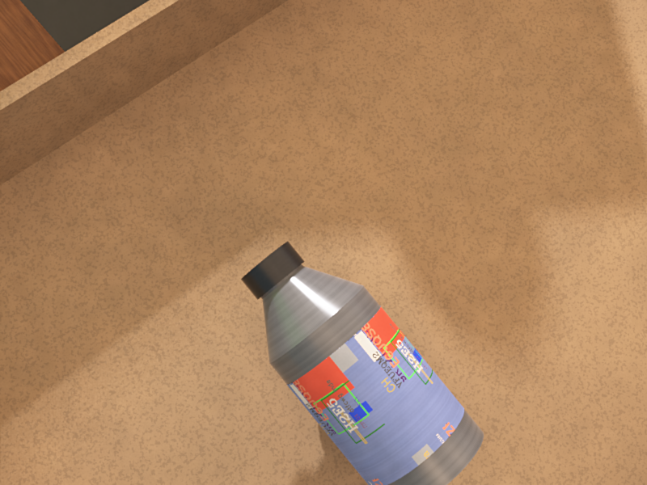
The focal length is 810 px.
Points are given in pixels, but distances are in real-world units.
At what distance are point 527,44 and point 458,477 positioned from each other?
0.277 m

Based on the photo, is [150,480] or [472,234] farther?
[472,234]

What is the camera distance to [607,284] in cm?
48.5

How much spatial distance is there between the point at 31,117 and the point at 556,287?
313 millimetres

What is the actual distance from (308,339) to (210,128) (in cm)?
17.4

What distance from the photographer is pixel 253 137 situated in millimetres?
487

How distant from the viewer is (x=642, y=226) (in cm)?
49.7

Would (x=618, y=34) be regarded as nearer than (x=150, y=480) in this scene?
No

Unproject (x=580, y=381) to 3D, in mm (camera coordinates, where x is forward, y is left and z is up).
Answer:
(467, -149, -81)

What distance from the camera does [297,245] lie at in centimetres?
47.2

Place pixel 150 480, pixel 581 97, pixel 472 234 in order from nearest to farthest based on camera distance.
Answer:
pixel 150 480
pixel 472 234
pixel 581 97

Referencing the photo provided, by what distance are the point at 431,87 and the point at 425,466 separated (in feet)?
0.807

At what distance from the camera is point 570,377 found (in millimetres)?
467

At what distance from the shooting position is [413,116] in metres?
0.502

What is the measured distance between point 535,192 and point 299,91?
0.158m

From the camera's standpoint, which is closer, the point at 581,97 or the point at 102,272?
the point at 102,272

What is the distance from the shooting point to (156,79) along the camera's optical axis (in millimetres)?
485

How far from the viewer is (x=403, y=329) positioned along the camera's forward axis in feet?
1.525

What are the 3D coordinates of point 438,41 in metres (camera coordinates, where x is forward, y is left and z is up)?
(0.518, -0.074, 0.129)

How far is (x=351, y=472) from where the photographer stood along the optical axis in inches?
17.34

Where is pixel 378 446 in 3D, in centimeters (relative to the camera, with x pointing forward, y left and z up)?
(36.9, -2.5, -9.4)

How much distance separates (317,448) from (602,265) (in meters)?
0.204

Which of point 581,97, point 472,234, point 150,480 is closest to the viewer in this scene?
point 150,480
